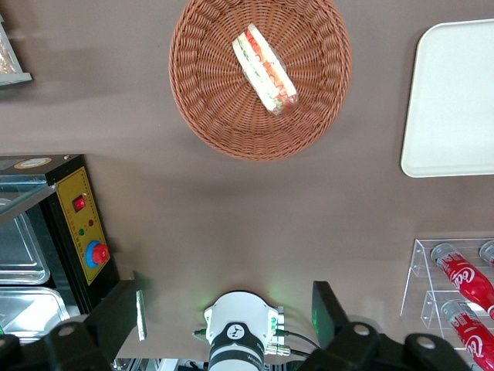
<question>Estimate the offset from the camera to the sandwich in inches, expressed along x forward, y right, z down.</question>
<answer>(17.5, 0.9, -7.0)</answer>
